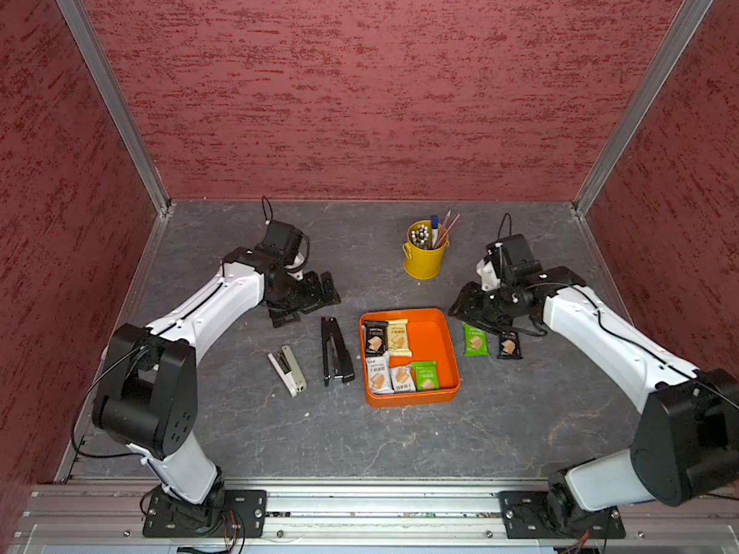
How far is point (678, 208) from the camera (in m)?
0.91
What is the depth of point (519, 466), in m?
0.81
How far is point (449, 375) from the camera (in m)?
0.92
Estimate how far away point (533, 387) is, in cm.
90.9
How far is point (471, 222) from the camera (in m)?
1.20
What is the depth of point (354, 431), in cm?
84.9
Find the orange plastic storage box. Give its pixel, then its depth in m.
(409, 354), 0.940 m
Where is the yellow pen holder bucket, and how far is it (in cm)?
(421, 264), 104.1 cm
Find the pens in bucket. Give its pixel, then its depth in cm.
(432, 236), 104.5 cm
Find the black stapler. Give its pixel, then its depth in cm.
(337, 363), 91.3 cm
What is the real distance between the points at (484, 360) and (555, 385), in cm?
14.8
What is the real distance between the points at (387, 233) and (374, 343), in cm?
34.1
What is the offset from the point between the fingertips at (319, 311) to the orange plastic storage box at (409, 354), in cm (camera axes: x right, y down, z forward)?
18.9, 9.9, 4.4
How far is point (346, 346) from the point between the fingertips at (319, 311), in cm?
10.9
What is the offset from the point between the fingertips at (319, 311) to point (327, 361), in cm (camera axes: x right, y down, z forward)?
1.5, 10.8, 2.0
